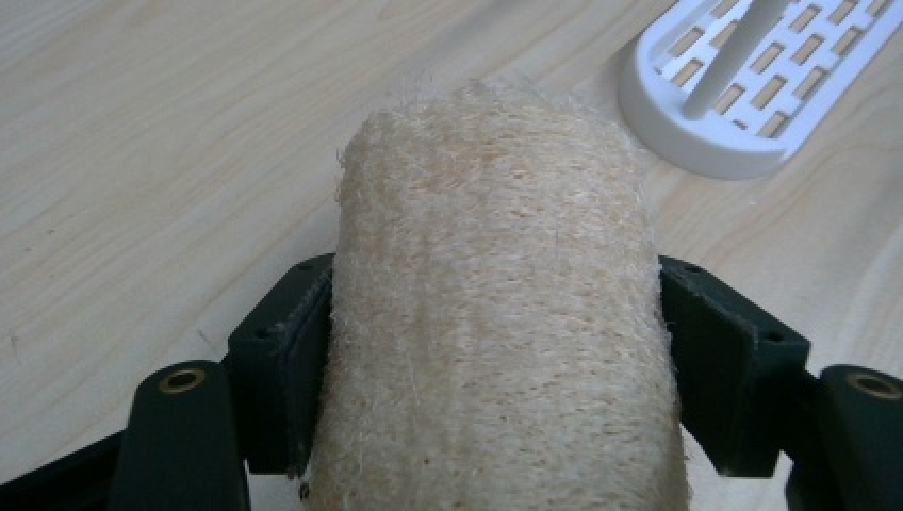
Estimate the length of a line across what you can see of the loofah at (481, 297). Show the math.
Actual size ≈ 4.6 cm
Edge pixels: (333, 297), (657, 297)
Size in the image = 657 - 333 = 324 px
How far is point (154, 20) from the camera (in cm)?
18.2
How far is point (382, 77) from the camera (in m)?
0.173
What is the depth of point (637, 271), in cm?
6.4
